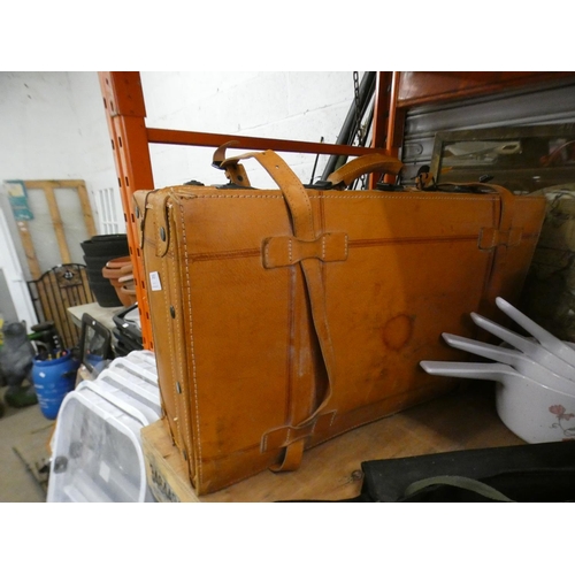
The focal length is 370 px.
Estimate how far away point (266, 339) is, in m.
0.555
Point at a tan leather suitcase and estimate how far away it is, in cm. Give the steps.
Location: (314, 304)
Opposite edges: (159, 369), (542, 211)
Size in pixels = √((542 - 159)² + (369 - 211)²) = 414 px
Actual size ≈ 65.6 cm
Depth = focal length · actual size / size in pixels = 370 · 65.6 / 414 = 58.6 cm
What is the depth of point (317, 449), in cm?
68.9
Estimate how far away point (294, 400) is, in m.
0.599
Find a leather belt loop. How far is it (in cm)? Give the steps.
Location: (304, 250)
Opposite edges: (262, 253), (346, 245)
Size in pixels = √((346 - 262)² + (253 - 245)²) = 84 px
Actual size ≈ 12.4 cm
Depth = focal length · actual size / size in pixels = 370 · 12.4 / 84 = 54.6 cm
